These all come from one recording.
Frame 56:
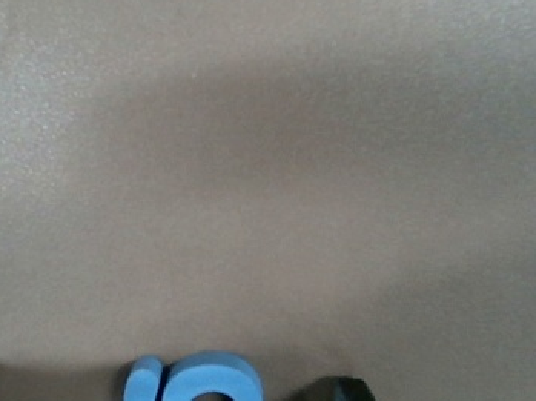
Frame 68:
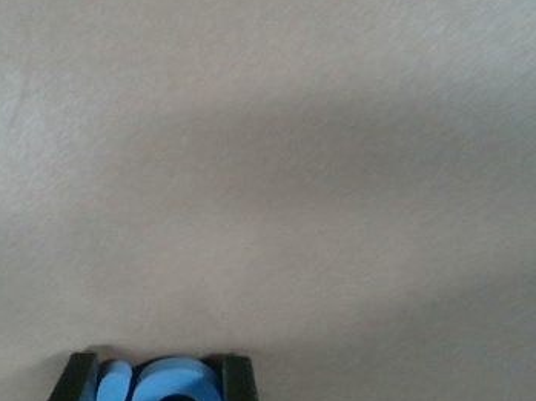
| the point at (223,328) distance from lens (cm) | 16.1 |
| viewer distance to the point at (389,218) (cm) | 16.2 |
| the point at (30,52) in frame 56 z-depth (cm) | 13.3 |
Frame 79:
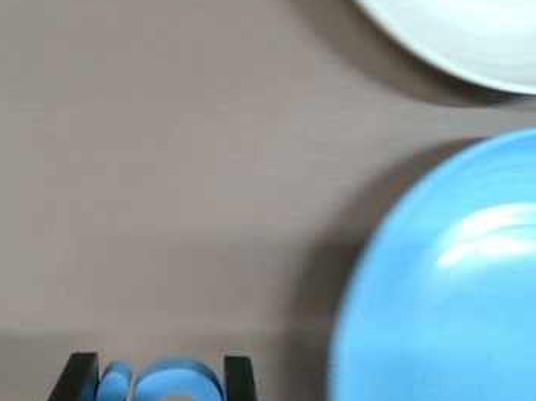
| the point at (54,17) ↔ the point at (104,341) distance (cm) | 12.7 |
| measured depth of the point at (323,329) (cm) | 25.0 |
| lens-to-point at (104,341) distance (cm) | 22.5 |
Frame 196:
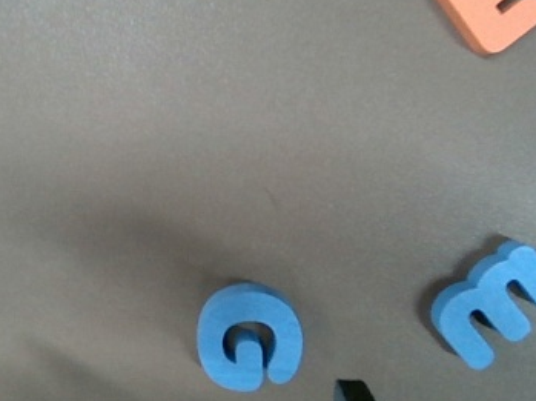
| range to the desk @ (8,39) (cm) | 16.4 |
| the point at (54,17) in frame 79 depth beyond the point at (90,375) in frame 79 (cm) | 7.4 |
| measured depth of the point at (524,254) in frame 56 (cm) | 15.0 |
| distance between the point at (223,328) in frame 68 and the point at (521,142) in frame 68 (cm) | 9.2 |
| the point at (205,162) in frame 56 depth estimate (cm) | 14.0 |
